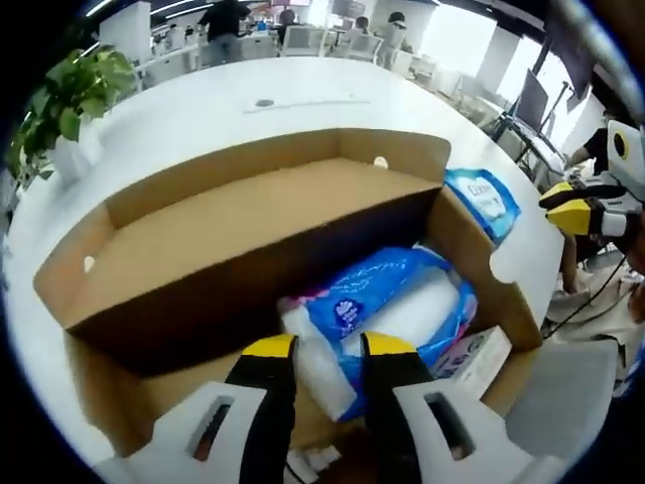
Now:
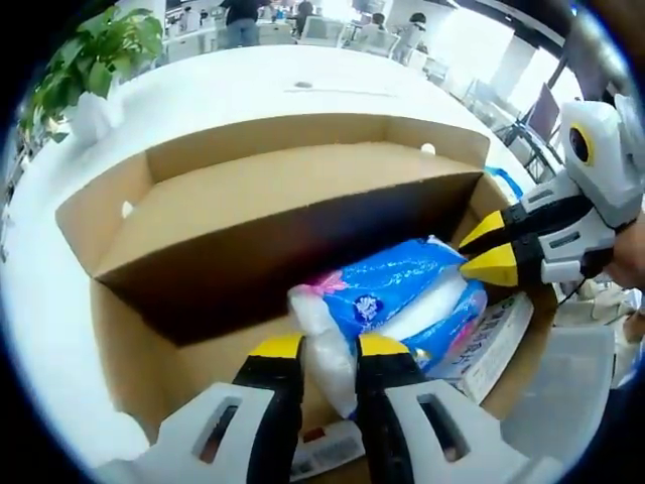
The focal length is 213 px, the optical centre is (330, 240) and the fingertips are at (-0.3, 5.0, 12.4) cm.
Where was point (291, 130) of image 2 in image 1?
[239, 160]
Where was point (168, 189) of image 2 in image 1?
[128, 237]
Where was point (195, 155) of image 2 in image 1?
[148, 199]
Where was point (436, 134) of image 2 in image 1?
[388, 145]
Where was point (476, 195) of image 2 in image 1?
[435, 209]
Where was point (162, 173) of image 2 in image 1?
[122, 220]
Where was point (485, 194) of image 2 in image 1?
[444, 208]
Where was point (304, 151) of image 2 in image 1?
[254, 181]
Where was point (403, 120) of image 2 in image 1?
[352, 132]
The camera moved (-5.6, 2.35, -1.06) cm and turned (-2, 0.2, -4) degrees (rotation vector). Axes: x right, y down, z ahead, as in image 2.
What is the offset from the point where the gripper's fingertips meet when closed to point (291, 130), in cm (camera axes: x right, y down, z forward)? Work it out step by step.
Match in image 1: (239, 160)
Lens distortion: too large to triangulate
Depth by eye ≈ 20.7 cm
Right of the camera ≈ -4.2 cm
Down from the camera ≈ -11.9 cm
Offset = (right, down, depth) − fingertips = (-4.2, -11.9, 20.7) − (-0.3, 5.0, 12.4) = (-3.9, -16.9, 8.3) cm
Between the fingers? no
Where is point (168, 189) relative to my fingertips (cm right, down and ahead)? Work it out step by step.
Match in image 1: (128, 237)
Lens distortion: too large to triangulate
Depth by eye ≈ 13.4 cm
Right of the camera ≈ -13.3 cm
Down from the camera ≈ -4.2 cm
Offset = (right, down, depth) − fingertips = (-13.3, -4.2, 13.4) − (-0.3, 5.0, 12.4) = (-13.0, -9.2, 1.0) cm
Between the fingers? no
